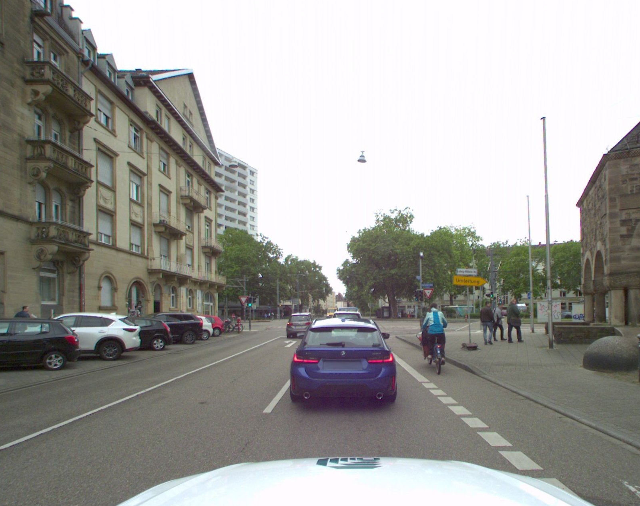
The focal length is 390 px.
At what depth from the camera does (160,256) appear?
104 feet

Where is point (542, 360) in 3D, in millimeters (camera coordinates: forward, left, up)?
(9866, -6057, -2866)

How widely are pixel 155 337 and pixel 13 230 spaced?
748 centimetres

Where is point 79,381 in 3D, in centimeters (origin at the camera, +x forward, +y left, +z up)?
(977, 602, -323)

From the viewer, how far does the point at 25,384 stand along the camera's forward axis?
9.54 metres

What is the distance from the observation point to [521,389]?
696cm

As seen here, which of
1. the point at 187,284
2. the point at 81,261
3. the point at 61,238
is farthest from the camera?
the point at 187,284

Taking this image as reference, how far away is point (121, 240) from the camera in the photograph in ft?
86.7

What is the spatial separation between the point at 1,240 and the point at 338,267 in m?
59.6

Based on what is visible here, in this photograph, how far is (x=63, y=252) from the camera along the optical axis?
20.9m

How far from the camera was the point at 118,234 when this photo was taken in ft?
85.6

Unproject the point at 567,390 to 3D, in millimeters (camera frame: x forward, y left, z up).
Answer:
(6598, -4568, -2485)

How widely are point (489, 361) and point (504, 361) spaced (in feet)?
1.27

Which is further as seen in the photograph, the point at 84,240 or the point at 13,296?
the point at 84,240

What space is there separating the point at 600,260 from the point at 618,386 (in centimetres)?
1128

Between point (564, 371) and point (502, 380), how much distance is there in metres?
1.64

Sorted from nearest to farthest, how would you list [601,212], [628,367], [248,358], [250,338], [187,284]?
[628,367] < [248,358] < [601,212] < [250,338] < [187,284]

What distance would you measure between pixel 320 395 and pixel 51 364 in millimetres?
9798

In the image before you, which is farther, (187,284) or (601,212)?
(187,284)

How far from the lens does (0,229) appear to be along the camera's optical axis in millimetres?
17386

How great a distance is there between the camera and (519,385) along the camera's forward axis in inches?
288

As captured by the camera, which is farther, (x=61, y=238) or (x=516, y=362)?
(x=61, y=238)

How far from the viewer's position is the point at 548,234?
42.5 ft
